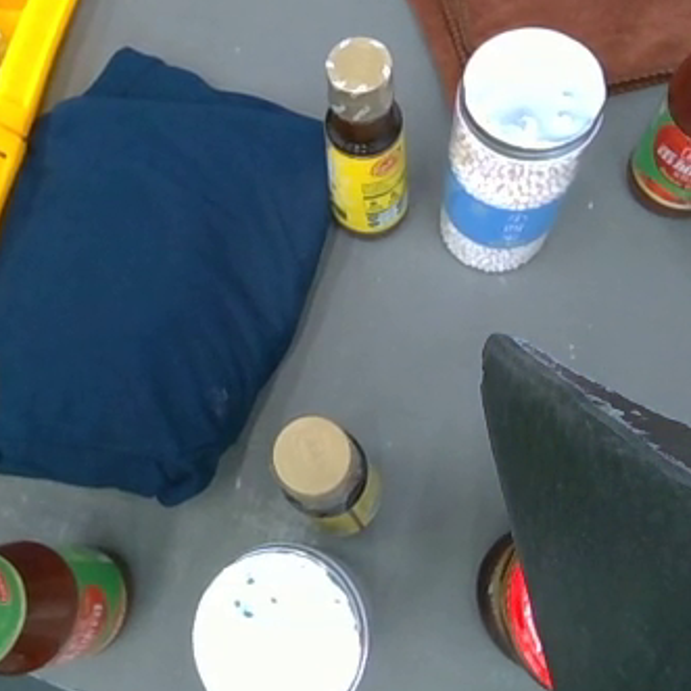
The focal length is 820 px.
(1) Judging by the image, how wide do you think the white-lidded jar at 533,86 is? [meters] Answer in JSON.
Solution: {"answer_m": 0.057}
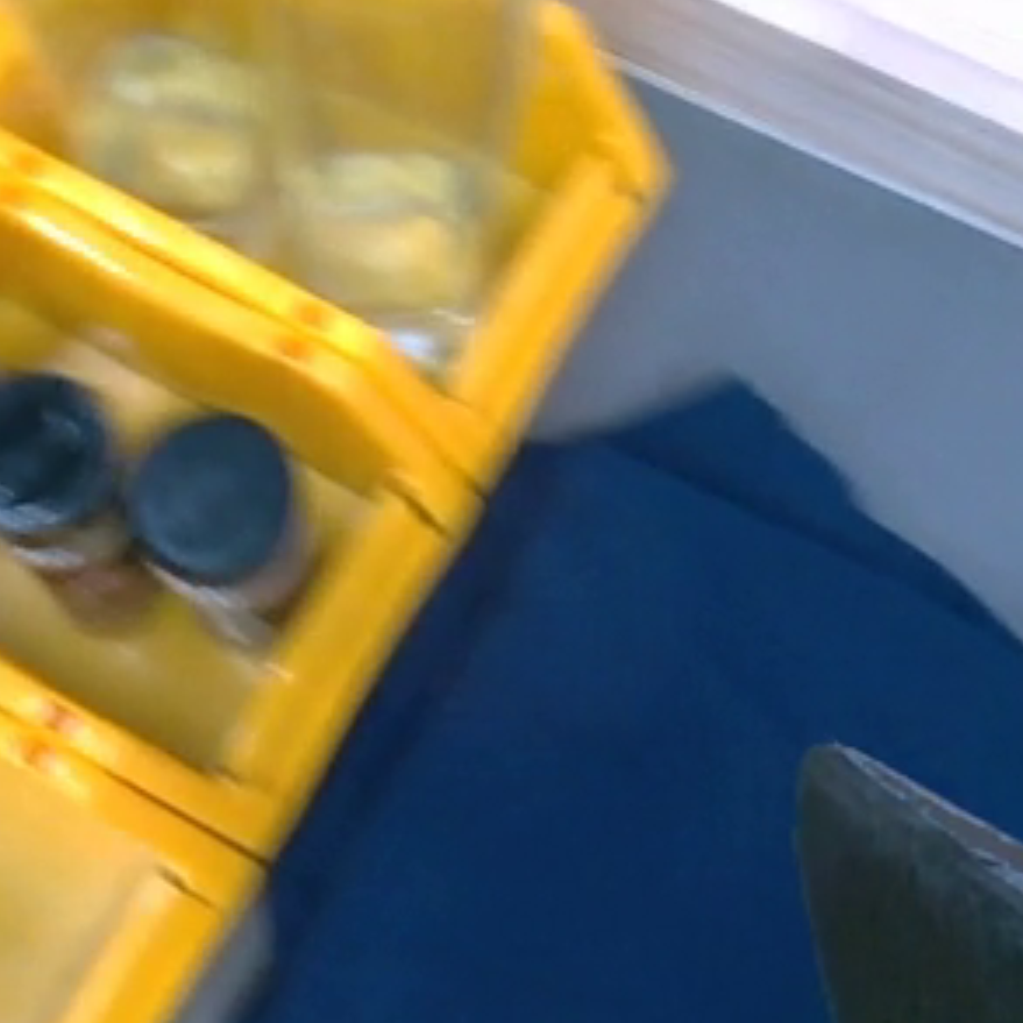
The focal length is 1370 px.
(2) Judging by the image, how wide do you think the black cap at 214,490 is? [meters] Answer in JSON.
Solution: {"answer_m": 0.038}
